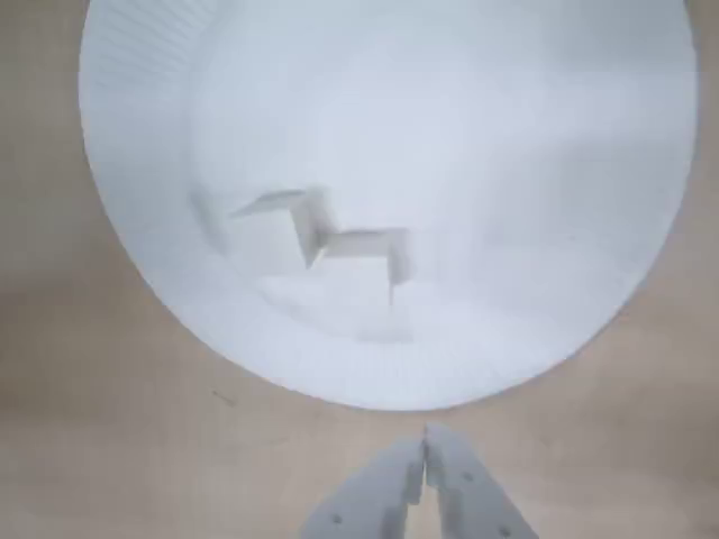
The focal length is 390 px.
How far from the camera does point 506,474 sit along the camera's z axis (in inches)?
7.28

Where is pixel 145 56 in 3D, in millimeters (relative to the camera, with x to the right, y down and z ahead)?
(-60, -79, 129)

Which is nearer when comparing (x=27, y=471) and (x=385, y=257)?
(x=385, y=257)

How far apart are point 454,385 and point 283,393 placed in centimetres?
8.5

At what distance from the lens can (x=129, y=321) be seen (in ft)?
0.633

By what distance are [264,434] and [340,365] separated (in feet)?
0.241

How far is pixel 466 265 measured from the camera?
5.79 inches

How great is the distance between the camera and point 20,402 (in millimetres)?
218

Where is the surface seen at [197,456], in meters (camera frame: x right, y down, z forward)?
(-0.074, 0.092, 0.222)

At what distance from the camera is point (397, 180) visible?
13.9cm

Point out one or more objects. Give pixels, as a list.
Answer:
- plate (507,168)

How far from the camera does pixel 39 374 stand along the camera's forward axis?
0.209m

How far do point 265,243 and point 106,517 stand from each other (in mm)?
227

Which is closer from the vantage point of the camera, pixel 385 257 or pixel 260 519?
pixel 385 257

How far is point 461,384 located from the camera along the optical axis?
0.533 feet

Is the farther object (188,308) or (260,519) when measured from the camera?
(260,519)

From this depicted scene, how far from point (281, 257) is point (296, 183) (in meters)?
0.029

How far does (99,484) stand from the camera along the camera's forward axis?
238 mm
